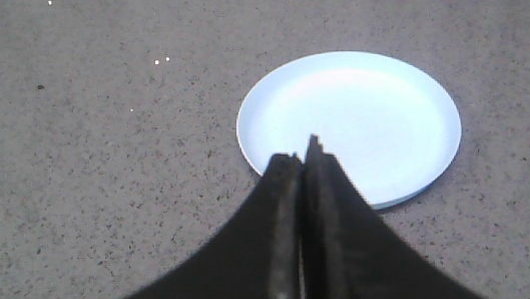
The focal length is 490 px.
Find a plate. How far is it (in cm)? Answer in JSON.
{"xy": [379, 113], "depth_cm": 44.1}
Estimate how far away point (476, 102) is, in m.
0.444
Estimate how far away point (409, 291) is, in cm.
6.6
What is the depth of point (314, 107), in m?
0.451
